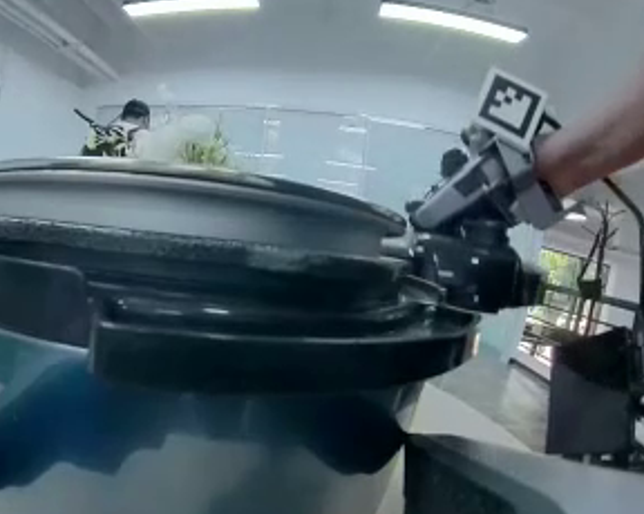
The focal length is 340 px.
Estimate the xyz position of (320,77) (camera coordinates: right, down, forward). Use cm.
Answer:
(7.7, -205.9, 378.0)

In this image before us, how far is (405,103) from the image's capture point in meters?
3.886

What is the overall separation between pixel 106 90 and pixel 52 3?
4.217 ft

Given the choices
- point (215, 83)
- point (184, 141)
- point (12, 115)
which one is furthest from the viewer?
point (215, 83)

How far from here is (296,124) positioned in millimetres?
3808

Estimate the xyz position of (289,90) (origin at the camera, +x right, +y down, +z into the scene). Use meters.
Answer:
(-0.288, -1.920, 3.767)

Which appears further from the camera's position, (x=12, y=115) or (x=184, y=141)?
(x=12, y=115)

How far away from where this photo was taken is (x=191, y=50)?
3.592 meters

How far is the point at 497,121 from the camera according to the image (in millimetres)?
330

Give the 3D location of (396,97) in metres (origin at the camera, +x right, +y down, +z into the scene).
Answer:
(0.916, -1.803, 3.872)

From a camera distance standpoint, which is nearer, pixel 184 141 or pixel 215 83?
pixel 184 141

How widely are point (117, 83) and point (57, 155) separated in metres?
1.241

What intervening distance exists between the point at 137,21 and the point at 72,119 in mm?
1536

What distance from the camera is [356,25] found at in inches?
146.94

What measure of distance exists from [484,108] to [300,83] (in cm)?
391.1

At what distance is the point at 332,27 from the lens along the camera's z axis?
12.191 feet

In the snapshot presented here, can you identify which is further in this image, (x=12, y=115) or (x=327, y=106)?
(x=327, y=106)

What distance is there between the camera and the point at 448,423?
45.1 cm

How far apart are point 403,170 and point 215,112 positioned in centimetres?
224.1

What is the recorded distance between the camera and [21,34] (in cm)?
223.9

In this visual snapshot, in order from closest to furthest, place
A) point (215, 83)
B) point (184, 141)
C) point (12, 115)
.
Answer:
point (184, 141)
point (12, 115)
point (215, 83)

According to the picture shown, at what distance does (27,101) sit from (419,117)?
4.327 meters

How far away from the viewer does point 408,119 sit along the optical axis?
3.904 m
